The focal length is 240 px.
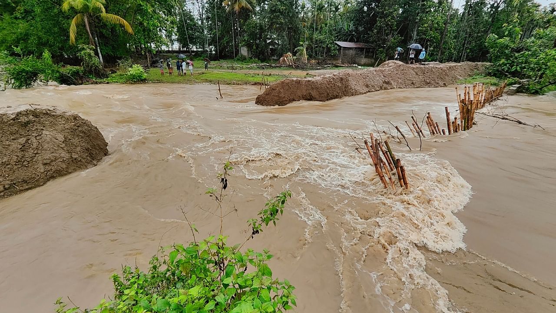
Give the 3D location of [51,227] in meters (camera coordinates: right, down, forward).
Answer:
(-3.02, 0.95, 3.22)

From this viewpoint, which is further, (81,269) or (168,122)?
(168,122)

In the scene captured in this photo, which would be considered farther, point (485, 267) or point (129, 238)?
point (129, 238)

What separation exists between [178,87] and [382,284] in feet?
54.3

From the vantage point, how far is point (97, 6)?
16.9m

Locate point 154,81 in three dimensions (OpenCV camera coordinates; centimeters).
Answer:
(-928, -568, 1823)

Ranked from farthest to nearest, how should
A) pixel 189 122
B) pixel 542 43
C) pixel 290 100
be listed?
1. pixel 542 43
2. pixel 290 100
3. pixel 189 122

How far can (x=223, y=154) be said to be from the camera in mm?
5719

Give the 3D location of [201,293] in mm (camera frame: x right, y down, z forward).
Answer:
(-389, 692, 1227)

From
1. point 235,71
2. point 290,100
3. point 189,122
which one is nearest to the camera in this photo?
point 189,122

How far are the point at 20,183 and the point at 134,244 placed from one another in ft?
9.21

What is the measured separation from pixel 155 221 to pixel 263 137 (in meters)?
3.88

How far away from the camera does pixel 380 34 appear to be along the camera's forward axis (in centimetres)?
2753

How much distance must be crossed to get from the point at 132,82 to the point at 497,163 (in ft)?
66.5

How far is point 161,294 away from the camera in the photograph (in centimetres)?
156

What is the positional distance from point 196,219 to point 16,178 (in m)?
3.27

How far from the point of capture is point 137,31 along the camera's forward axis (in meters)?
20.2

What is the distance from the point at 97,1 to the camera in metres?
16.5

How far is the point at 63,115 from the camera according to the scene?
4.91 meters

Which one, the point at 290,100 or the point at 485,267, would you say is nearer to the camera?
the point at 485,267

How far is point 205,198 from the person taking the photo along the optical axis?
13.0 ft

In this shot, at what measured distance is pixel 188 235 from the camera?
316cm

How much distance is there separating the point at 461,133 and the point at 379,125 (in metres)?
2.15
